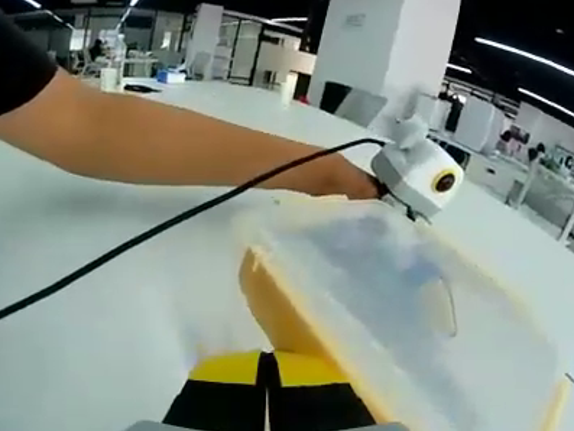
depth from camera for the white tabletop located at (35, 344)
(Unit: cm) It's 12.9 cm away.
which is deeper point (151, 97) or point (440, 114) Point (440, 114) is further away.
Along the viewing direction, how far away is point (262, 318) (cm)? It's 13.6 cm away.
